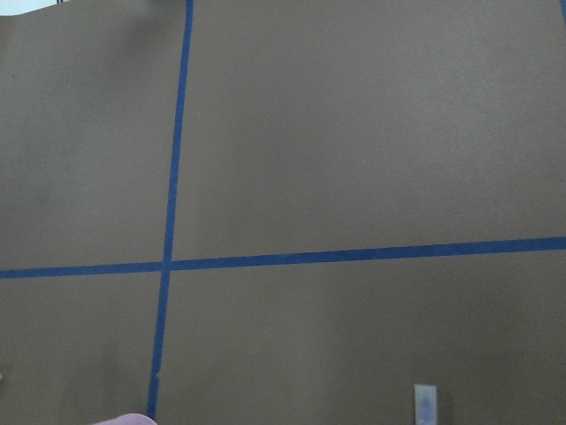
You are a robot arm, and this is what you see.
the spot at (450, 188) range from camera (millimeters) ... 359
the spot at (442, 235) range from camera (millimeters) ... 349
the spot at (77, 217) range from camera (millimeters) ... 468
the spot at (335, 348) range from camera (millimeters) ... 347
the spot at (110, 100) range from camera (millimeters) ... 507
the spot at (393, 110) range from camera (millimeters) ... 396
